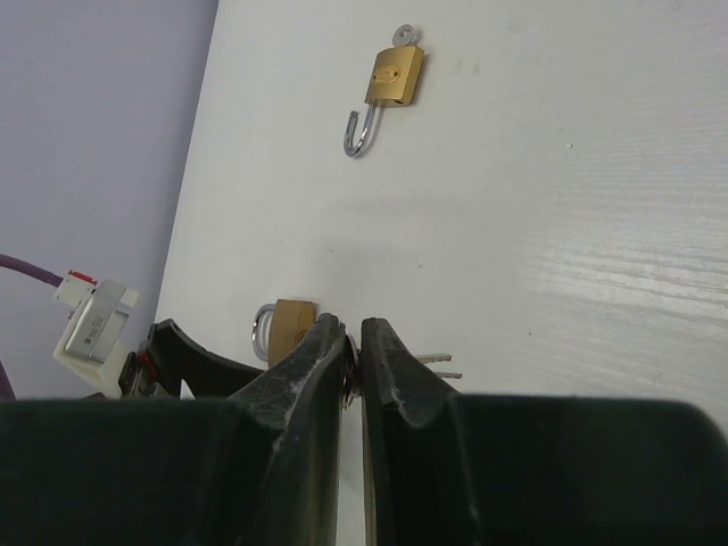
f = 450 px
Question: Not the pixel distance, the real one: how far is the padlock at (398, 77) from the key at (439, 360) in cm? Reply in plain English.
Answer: Somewhere around 20.3 cm.

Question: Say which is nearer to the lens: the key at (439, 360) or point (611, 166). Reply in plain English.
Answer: Going with point (611, 166).

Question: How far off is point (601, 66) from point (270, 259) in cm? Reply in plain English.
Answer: Estimated: 34.1 cm.

